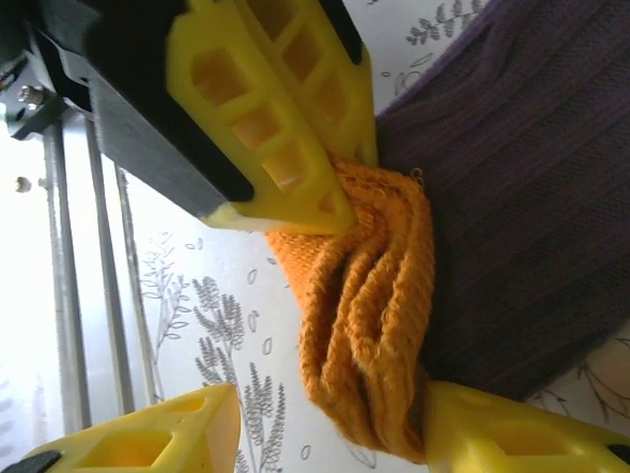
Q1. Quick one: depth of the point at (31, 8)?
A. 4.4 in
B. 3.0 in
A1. B.

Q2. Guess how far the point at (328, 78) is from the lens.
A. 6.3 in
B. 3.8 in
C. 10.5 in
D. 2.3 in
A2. B.

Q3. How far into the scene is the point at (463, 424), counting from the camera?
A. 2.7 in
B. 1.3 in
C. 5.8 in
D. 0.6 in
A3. A.

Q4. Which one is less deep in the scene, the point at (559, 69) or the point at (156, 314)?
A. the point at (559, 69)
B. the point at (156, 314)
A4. A.

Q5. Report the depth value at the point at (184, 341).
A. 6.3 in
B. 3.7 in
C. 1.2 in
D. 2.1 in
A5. A.

